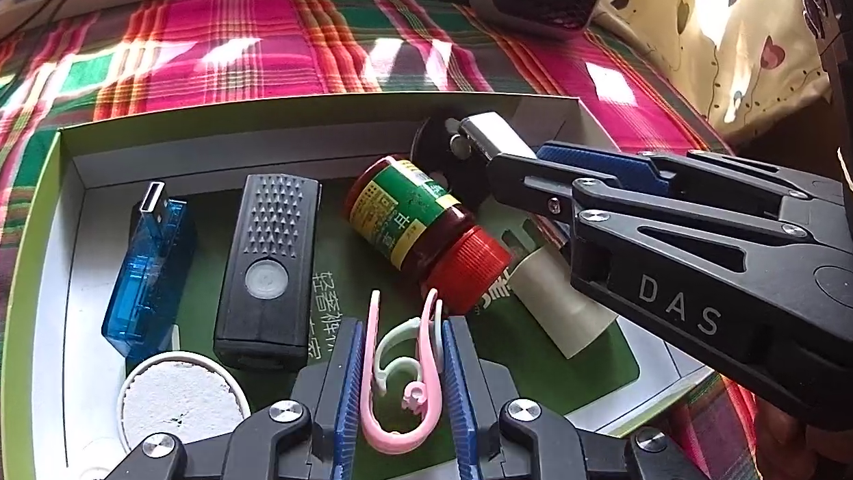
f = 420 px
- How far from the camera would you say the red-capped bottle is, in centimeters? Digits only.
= 13.2
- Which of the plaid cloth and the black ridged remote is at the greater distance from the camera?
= plaid cloth
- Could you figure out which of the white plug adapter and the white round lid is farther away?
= white plug adapter
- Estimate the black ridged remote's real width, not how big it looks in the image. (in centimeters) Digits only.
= 2.6
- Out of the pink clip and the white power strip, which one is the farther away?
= white power strip
